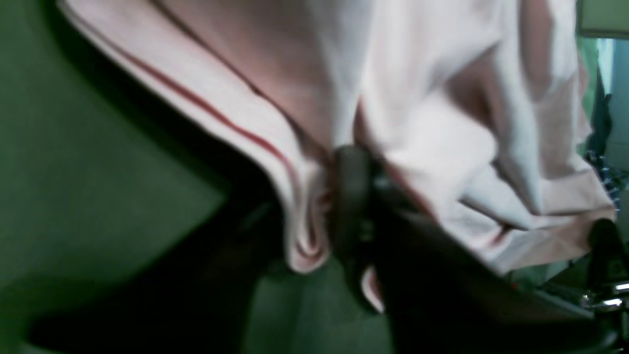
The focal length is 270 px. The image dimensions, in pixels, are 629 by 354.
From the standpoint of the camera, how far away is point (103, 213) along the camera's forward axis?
67 mm

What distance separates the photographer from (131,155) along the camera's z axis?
0.069m

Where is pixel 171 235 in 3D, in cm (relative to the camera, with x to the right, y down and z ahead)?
(-4.3, 1.6, 7.7)

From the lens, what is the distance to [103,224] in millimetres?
67

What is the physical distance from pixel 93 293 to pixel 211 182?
0.131 ft

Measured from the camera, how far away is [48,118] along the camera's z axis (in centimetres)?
5.8

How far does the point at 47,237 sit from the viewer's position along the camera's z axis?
2.41 inches

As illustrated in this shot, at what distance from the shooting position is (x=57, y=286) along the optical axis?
6.3 cm

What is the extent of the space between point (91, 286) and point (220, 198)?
0.039 meters

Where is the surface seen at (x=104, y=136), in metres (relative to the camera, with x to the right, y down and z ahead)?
(-0.053, -0.011, 0.065)

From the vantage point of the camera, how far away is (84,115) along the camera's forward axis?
0.062m

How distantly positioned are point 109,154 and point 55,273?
31 mm

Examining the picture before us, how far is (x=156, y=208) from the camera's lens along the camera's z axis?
0.244ft

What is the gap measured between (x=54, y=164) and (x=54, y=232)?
16 mm

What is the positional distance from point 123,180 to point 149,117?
0.018 m

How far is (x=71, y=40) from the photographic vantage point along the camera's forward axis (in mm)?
59

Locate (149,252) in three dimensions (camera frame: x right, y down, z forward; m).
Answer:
(-0.048, 0.020, 0.075)

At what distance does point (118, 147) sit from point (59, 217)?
0.021m
